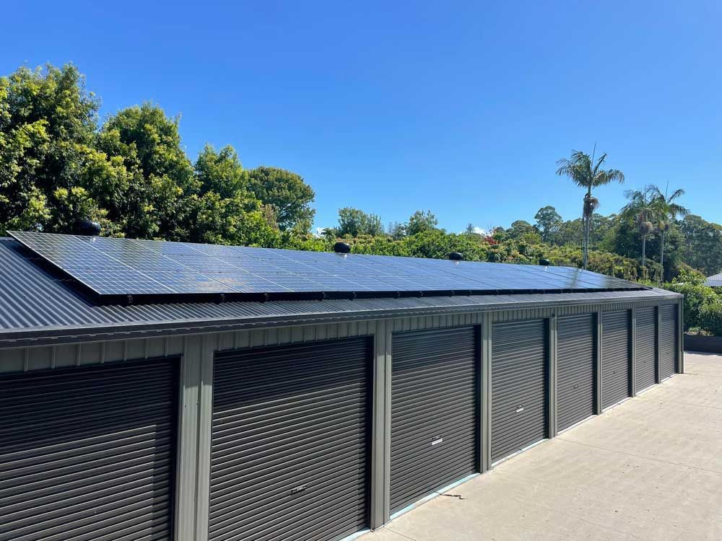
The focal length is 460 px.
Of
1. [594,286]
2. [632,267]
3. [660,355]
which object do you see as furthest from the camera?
[632,267]

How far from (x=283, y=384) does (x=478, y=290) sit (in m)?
5.70

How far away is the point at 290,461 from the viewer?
19.1 ft

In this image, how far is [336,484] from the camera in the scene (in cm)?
637

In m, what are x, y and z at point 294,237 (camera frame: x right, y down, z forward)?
(-4.11, -2.02, 28.27)

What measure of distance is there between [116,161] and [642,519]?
2003cm

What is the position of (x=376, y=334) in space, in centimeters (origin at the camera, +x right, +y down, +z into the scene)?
(23, 96, 688)

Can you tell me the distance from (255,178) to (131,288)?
70.1 meters

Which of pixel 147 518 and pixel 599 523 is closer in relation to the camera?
pixel 147 518

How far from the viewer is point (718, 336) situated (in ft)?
80.1

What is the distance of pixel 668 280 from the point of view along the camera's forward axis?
183 ft

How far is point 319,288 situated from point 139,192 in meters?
15.4

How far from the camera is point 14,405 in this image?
3.74m

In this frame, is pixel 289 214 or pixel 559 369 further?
pixel 289 214

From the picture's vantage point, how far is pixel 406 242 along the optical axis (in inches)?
1684

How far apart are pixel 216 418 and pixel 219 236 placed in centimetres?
1795

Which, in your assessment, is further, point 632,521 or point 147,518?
point 632,521

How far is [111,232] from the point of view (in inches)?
706

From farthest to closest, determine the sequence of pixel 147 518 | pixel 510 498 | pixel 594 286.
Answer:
pixel 594 286, pixel 510 498, pixel 147 518

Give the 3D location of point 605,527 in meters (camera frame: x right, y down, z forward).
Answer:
(3.60, 3.80, 6.78)

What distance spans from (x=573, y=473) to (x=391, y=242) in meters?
37.7

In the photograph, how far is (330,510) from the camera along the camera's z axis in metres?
6.28

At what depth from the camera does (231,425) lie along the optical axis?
5219 millimetres
